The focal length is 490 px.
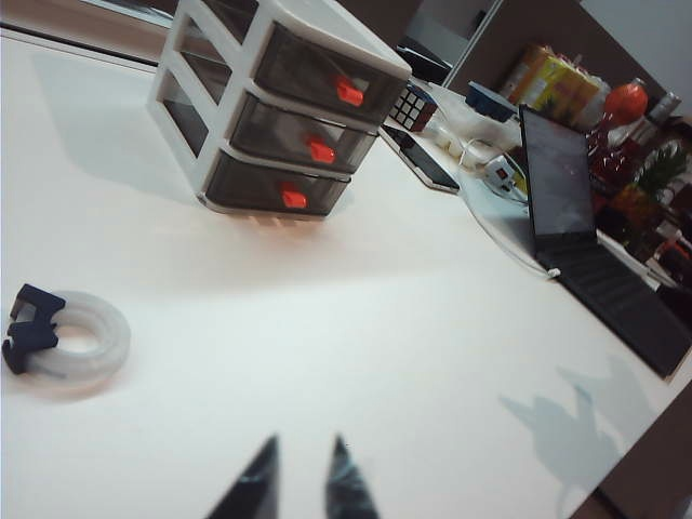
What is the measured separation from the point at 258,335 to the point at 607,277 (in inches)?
25.45

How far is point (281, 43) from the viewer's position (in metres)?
0.321

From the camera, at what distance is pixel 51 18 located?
19.52 inches

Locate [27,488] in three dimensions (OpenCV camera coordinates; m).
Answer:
(-0.126, 0.087, 0.188)

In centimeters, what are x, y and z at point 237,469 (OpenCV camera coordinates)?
(-5.7, 10.1, 23.9)

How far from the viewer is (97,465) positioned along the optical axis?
0.208 m

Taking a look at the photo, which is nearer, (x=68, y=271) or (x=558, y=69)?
(x=68, y=271)

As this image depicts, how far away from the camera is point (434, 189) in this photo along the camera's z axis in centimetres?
71.7

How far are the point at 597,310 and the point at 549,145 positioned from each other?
0.280 metres

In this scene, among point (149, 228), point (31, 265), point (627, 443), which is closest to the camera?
point (31, 265)

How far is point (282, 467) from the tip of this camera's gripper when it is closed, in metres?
0.172

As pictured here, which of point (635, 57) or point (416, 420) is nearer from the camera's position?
point (416, 420)

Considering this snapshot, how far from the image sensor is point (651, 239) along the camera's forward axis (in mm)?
1111

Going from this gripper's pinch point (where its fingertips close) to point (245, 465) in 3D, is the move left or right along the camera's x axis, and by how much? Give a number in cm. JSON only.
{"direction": "left", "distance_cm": 4.4}

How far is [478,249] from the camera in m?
0.631

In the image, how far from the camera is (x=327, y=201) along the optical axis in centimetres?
45.5

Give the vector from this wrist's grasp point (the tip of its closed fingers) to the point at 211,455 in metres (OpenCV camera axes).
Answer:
(-0.060, 0.056, 0.142)

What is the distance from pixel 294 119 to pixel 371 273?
6.04 inches

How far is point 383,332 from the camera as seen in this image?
0.387 meters

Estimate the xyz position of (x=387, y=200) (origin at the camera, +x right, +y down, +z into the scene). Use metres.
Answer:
(0.039, -0.073, 0.594)

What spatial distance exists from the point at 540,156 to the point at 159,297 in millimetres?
629

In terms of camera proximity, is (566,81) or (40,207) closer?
(40,207)

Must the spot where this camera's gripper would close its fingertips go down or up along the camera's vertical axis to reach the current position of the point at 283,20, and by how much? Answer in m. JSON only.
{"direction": "up", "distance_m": 0.189}

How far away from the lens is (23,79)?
391 mm

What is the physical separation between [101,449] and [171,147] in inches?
11.12

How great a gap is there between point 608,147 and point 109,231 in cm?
112.9

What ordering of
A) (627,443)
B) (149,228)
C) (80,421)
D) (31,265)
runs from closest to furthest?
1. (80,421)
2. (31,265)
3. (149,228)
4. (627,443)
